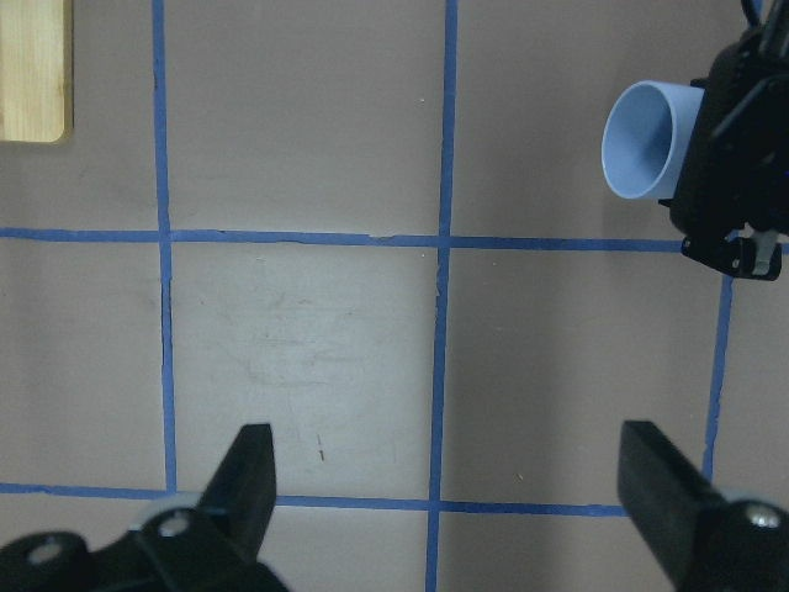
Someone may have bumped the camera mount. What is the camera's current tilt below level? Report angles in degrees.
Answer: 81 deg
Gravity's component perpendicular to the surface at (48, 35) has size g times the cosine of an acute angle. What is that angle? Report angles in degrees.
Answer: 2 deg
